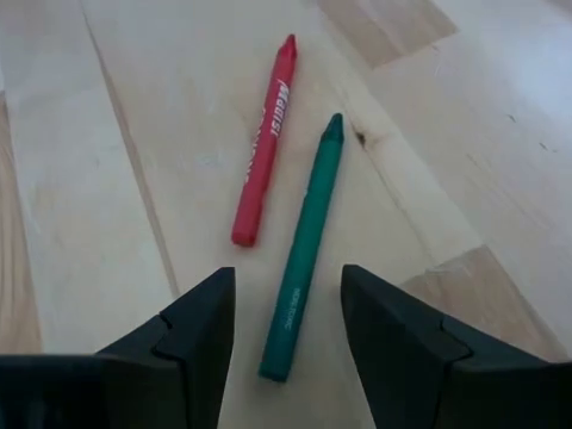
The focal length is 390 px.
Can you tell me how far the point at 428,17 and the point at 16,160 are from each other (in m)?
0.173

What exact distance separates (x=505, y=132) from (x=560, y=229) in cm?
3.5

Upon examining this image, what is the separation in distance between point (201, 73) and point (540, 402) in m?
0.149

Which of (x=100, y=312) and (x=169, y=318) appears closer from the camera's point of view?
(x=169, y=318)

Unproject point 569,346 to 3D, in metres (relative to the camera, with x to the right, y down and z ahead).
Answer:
(0.071, 0.033, 0.103)

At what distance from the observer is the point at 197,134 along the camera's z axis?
5.58 inches

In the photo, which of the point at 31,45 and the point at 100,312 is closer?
the point at 100,312

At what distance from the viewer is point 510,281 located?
110mm

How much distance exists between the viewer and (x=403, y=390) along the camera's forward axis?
7.3 centimetres

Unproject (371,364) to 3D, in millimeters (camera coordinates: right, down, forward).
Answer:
(19, 33, 86)

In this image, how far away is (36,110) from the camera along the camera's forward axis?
0.155 m

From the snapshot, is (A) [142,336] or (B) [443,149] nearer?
(A) [142,336]

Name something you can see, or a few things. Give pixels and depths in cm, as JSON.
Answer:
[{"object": "green crayon", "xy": [304, 250], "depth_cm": 11.4}, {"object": "red crayon", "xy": [262, 147], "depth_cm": 13.0}]

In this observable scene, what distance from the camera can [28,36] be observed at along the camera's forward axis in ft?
0.579

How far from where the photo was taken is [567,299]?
10.7 centimetres

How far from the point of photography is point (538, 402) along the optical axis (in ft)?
0.143

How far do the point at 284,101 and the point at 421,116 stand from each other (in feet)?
0.156

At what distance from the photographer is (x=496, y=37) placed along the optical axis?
149 millimetres
